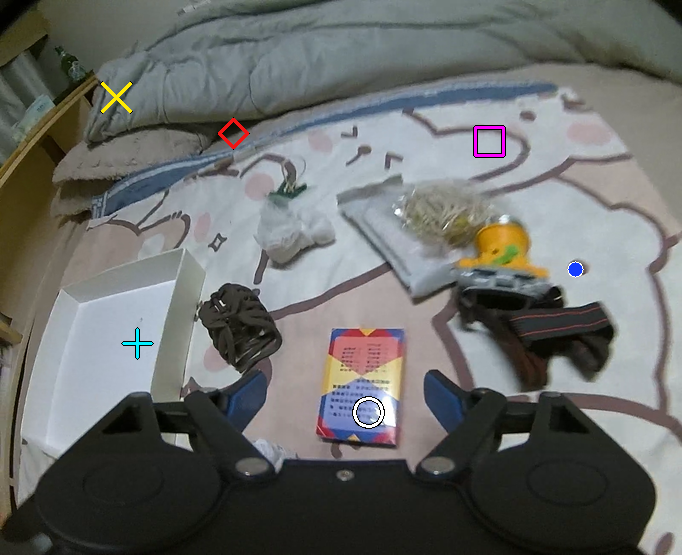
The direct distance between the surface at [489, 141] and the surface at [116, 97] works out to 27.7 inches.
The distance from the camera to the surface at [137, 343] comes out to 13.6 inches.
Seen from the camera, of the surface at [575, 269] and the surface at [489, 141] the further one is the surface at [489, 141].
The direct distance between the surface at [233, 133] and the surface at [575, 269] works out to 26.7 inches.
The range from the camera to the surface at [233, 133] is 23.8 inches.
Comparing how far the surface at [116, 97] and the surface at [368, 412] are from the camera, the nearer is the surface at [368, 412].
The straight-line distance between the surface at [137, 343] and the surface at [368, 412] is 12.4 inches.
